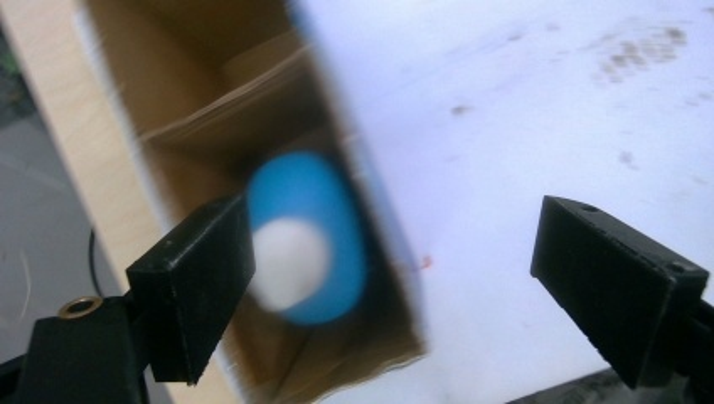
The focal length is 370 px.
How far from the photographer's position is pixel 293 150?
1.071ft

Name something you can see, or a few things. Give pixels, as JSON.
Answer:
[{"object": "white cap", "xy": [307, 241]}]

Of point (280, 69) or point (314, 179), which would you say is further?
point (314, 179)

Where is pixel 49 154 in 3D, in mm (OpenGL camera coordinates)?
(-973, 153, -1146)

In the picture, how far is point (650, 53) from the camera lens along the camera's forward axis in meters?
0.294

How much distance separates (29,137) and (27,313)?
0.578 meters

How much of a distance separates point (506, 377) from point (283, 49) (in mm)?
355

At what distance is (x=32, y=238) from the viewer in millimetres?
1172

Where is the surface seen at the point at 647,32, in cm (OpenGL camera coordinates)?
(23.5, 13.7, -29.4)

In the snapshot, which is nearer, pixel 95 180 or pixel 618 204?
pixel 618 204

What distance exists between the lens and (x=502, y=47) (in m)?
0.308

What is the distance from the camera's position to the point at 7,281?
1.194 m

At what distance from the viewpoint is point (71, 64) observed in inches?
14.79

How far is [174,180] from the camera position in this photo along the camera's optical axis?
204 millimetres

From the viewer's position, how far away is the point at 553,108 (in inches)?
12.03

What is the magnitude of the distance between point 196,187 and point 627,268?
21.5cm

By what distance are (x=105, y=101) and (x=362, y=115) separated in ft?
0.891

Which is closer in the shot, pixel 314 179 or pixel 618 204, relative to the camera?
pixel 314 179
